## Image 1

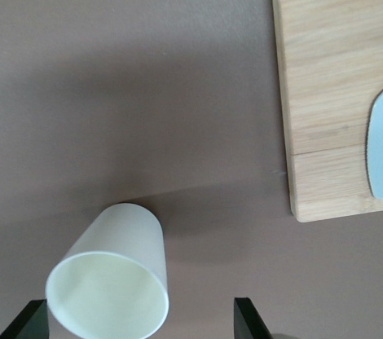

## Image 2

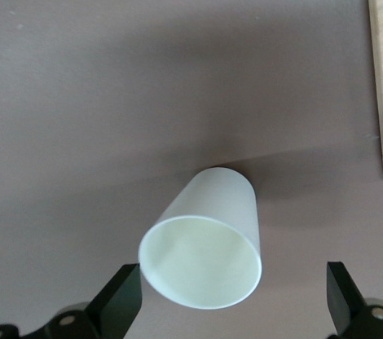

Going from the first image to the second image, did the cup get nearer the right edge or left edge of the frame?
right edge

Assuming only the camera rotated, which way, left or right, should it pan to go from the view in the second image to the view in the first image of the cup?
right

